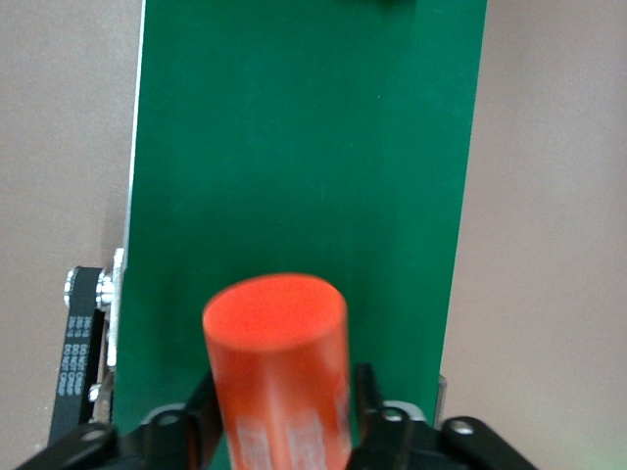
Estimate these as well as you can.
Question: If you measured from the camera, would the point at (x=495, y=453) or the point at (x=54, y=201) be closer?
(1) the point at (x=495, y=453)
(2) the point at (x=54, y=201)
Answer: (1) the point at (x=495, y=453)

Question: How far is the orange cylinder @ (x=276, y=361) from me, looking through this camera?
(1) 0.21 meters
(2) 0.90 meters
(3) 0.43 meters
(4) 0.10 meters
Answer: (4) 0.10 meters

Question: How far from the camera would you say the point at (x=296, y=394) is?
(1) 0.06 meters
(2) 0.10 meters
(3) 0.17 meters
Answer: (2) 0.10 meters

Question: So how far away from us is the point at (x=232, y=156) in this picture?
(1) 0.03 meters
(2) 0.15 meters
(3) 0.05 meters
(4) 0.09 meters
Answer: (2) 0.15 meters

